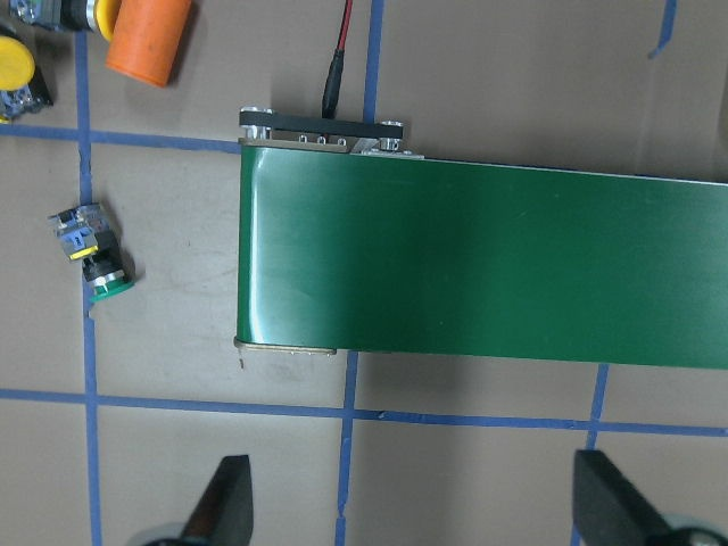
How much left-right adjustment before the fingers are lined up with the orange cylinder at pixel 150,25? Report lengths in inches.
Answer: left by 7.2
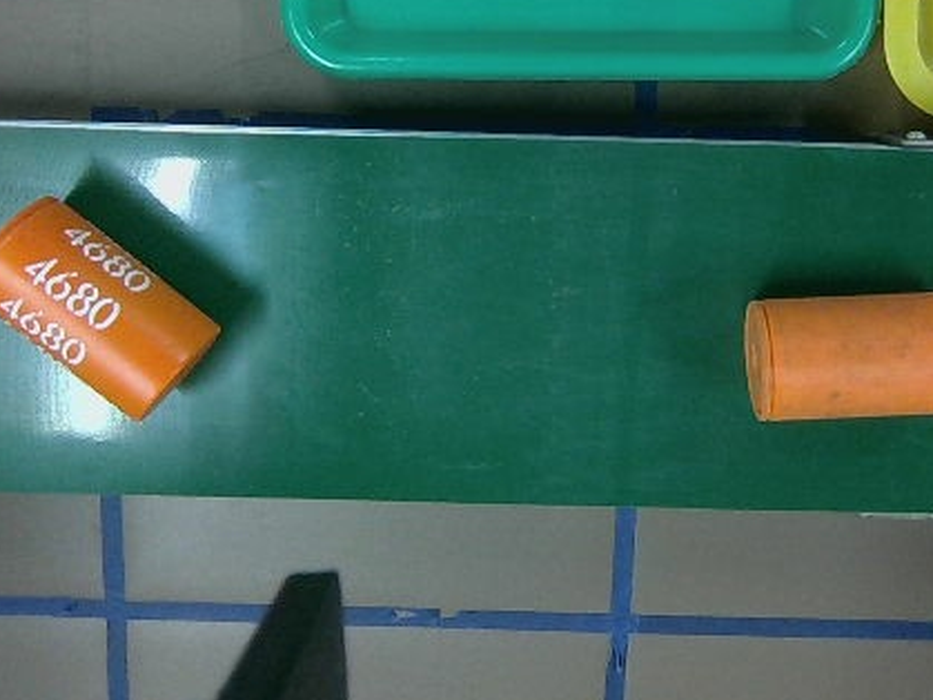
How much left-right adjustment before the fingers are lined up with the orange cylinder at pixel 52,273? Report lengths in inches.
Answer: left by 8.1
